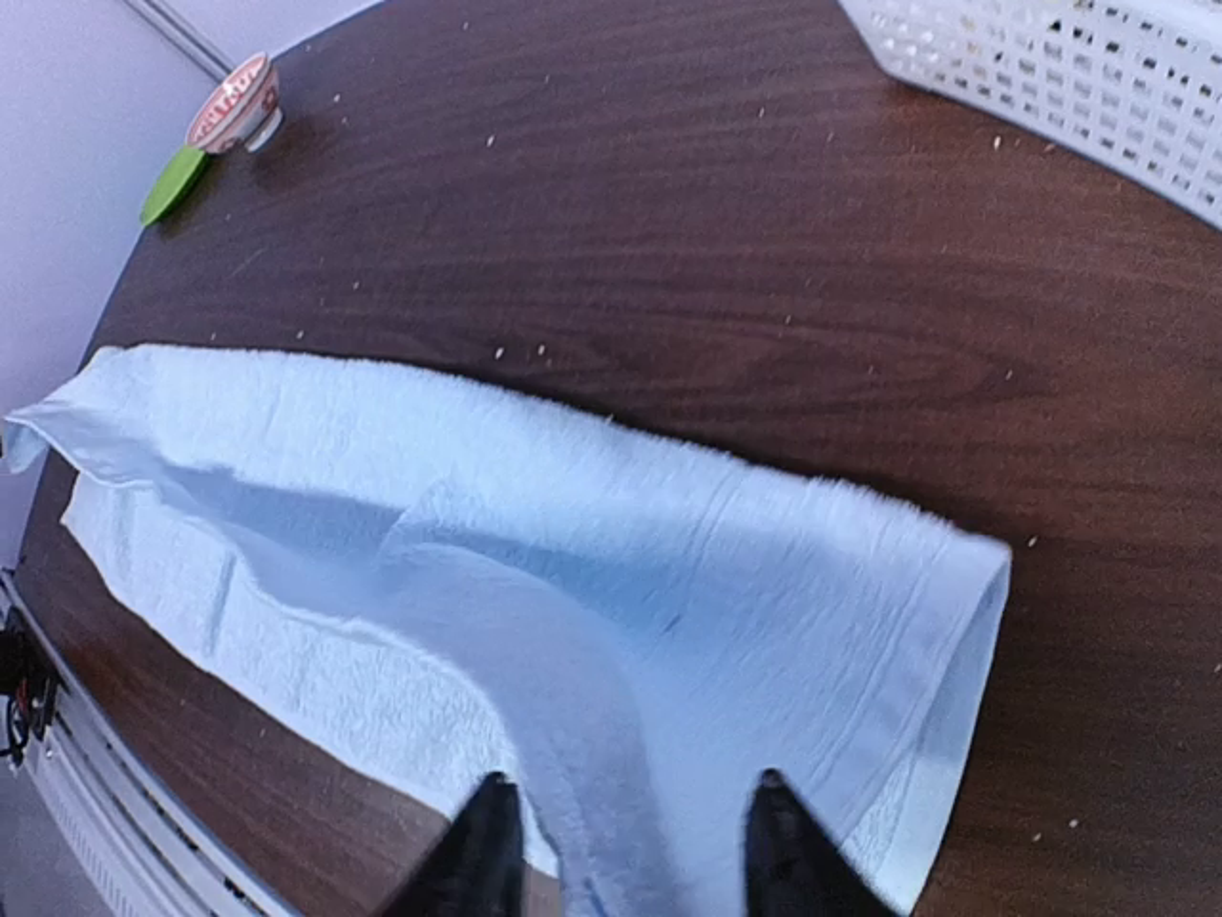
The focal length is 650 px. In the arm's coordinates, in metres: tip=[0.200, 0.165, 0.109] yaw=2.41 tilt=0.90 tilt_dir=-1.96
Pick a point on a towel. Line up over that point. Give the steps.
Towel: pixel (461, 577)
Where the gripper would land: (761, 760)
Offset right in the picture ≈ -0.108 m
Offset up in the picture ≈ 0.067 m
Picture right, in the arm's axes = (cos(yaw), sin(yaw)) = (cos(2.41), sin(2.41)) = (-0.744, 0.668)
Picture up, in the arm's axes = (-sin(yaw), cos(yaw)) = (-0.668, -0.744)
Move = offset right × picture right + offset up × picture up = -0.108 × (-0.744, 0.668) + 0.067 × (-0.668, -0.744) = (0.036, -0.122) m
Target = tip + move = (0.200, 0.165) + (0.036, -0.122) = (0.236, 0.043) m
Distance to move = √(0.036² + (-0.122)²) = 0.127 m
Lined up before moving (within 0.02 m)? 0.127 ≥ 0.02, so no
